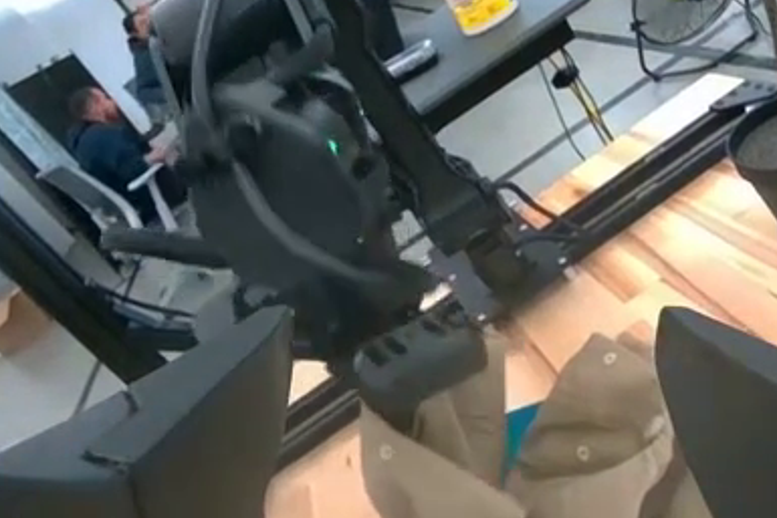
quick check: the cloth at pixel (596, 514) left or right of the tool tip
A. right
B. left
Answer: A
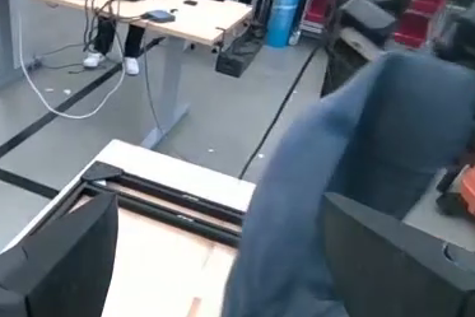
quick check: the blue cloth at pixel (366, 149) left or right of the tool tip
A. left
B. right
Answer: B
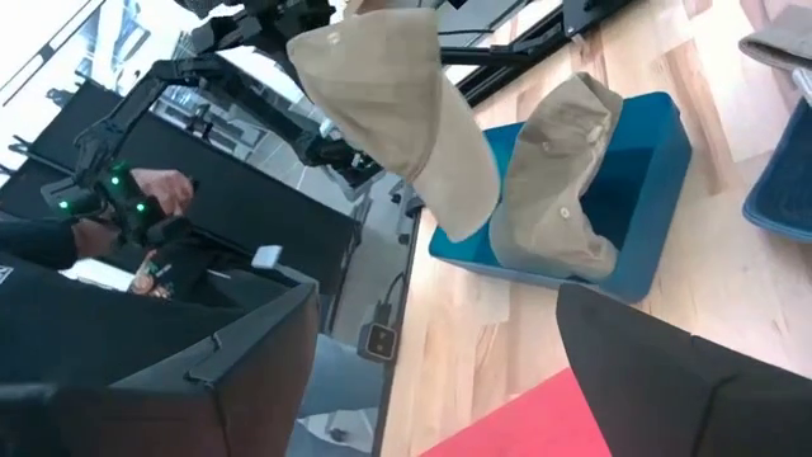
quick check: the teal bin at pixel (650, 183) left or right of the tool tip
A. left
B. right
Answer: B
